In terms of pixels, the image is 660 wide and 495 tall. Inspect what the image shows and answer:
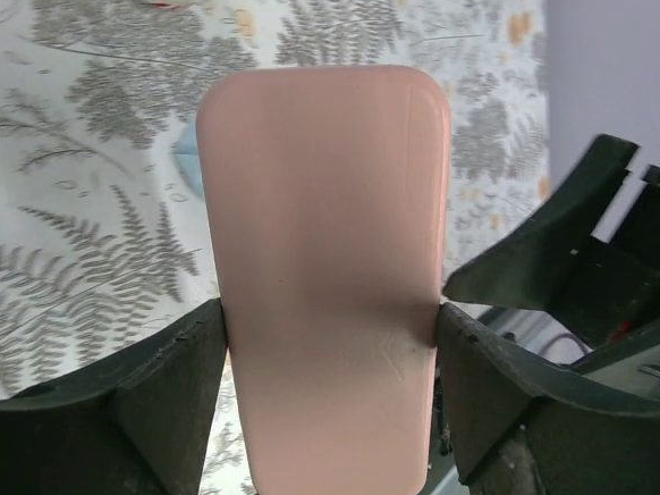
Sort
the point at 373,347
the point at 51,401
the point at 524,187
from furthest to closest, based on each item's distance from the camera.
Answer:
the point at 524,187 → the point at 373,347 → the point at 51,401

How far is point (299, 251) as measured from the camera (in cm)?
12.9

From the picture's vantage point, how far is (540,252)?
0.738 ft

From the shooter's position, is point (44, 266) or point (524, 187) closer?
point (44, 266)

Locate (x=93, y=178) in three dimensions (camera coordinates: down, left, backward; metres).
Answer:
(-0.036, 0.123, -0.230)

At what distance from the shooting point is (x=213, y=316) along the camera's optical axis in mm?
128

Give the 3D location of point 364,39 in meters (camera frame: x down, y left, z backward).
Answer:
(-0.174, -0.029, -0.369)

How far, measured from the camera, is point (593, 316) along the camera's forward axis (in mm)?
226

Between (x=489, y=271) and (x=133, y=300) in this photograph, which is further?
(x=133, y=300)

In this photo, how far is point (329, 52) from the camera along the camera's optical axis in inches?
13.45

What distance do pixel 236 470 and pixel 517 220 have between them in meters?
0.499

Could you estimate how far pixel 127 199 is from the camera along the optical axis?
0.796 ft

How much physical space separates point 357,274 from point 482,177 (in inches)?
17.86

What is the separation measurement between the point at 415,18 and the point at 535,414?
0.426 meters

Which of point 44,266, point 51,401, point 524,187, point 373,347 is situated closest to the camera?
point 51,401

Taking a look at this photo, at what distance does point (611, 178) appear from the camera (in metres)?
0.219

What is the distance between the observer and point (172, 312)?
0.873 ft

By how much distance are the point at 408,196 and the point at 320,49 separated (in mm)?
253

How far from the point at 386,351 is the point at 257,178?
2.65 inches

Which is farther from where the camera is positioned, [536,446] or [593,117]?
[593,117]

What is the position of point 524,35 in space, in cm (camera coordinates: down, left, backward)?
(-28.8, -26.5, -59.6)

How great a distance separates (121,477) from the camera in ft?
0.245
